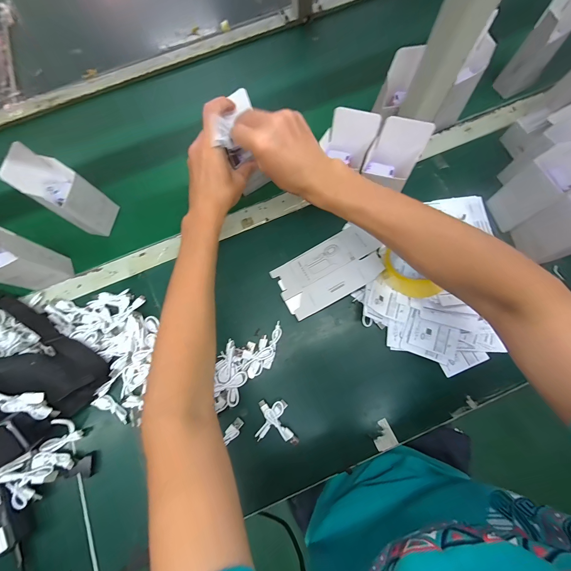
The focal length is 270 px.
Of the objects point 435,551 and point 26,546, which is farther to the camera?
point 26,546

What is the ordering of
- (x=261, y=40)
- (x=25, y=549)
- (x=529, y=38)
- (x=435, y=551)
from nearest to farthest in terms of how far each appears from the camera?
(x=435, y=551) < (x=25, y=549) < (x=529, y=38) < (x=261, y=40)

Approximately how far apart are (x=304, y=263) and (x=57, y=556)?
527mm

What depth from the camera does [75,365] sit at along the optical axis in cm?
36.6

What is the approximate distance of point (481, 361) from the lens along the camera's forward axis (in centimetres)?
39.8

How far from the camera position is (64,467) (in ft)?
1.21

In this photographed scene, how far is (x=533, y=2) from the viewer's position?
16.79 inches

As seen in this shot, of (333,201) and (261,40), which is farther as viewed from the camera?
(261,40)

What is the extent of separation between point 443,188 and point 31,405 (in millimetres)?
734

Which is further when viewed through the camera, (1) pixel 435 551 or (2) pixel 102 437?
(2) pixel 102 437

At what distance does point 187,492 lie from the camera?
0.22 meters

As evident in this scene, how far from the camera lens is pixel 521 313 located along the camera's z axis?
249mm

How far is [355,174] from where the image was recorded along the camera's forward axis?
31.4cm

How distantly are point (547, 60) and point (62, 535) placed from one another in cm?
105.2

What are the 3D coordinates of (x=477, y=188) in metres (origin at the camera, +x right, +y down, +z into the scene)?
(0.335, -0.168, 0.462)

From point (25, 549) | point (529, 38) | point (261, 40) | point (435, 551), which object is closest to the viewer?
point (435, 551)

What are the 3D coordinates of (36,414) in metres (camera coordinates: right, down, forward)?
(-0.353, 0.183, 0.376)

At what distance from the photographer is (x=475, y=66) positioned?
0.43 metres

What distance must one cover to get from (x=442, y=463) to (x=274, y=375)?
0.34 metres

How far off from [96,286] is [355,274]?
17.12 inches

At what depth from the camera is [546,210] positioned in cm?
38.0

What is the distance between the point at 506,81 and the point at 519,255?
481 mm

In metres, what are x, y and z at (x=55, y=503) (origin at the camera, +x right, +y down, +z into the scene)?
(-0.318, 0.302, 0.367)
